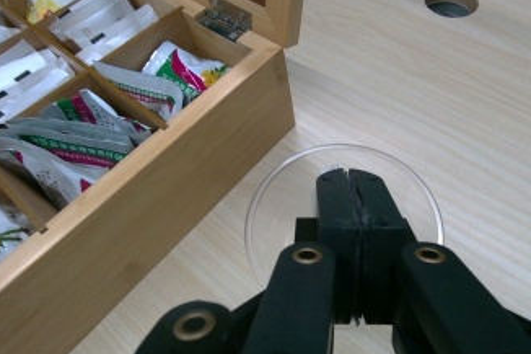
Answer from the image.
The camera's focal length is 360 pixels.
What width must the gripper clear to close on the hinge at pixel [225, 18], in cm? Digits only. 1.9
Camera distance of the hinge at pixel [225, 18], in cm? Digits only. 22.2
